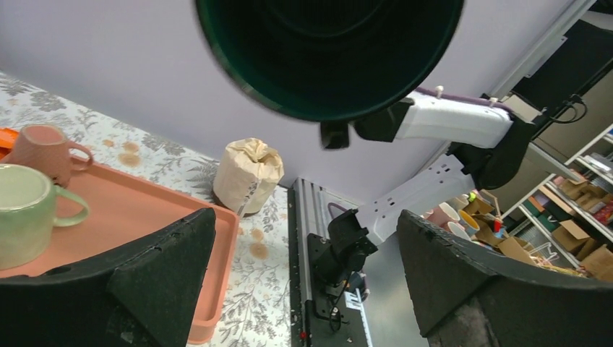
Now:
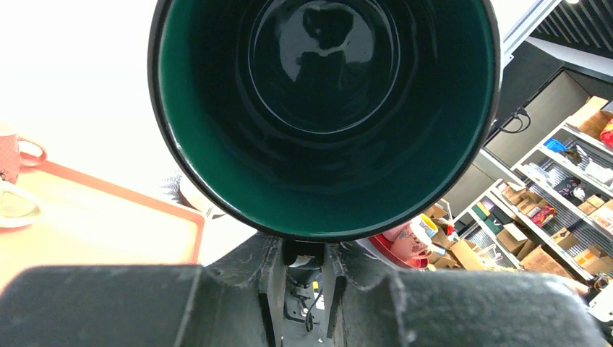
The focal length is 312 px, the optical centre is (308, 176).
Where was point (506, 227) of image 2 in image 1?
[563, 224]
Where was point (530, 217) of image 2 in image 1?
[593, 213]
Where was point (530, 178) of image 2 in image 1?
[593, 170]
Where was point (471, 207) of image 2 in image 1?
[522, 202]
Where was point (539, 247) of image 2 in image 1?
[604, 247]
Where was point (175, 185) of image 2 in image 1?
[208, 185]
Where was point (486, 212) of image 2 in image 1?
[540, 208]
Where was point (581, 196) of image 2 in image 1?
out of view
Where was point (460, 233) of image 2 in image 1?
[509, 230]
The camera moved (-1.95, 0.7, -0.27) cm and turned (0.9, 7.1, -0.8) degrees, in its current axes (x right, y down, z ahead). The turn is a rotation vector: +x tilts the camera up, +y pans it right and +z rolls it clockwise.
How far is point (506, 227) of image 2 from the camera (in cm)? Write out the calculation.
Same point in image 1: (563, 224)
Lens distortion: small
Corrected for the turn = (563, 224) rotated by (-0.9, -7.1, 0.8) degrees = (504, 228)
Disparity in x = 504 - 506 = -2 px, too small to triangulate
Depth by eye ≈ 337.0 cm
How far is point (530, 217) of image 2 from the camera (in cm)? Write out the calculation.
Same point in image 1: (593, 213)
Lens distortion: small
Corrected for the turn = (593, 213) rotated by (-0.9, -7.1, 0.8) degrees = (529, 218)
Disparity in x = 529 - 530 = -1 px, too small to triangulate
Depth by eye ≈ 338.2 cm
